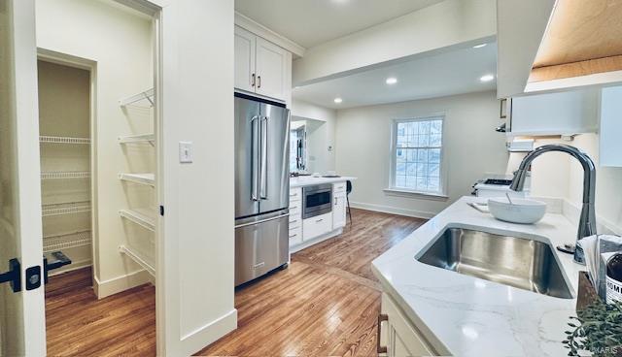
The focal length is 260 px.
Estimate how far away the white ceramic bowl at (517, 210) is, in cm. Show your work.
Opposite edges: (488, 208), (545, 212)
Physical size: about 31.0 cm
Apparent size = sqrt((545 - 488)^2 + (212 - 208)^2) = 57 px
Distance from the camera = focal length * physical size / apparent size = 260 * 31.0 / 57 = 141.4 cm
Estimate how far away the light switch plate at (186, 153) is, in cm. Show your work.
Opposite edges: (185, 141), (186, 163)
Physical size: about 13.2 cm
Apparent size = sqrt((186 - 185)^2 + (163 - 141)^2) = 22 px
Distance from the camera = focal length * physical size / apparent size = 260 * 13.2 / 22 = 156.0 cm
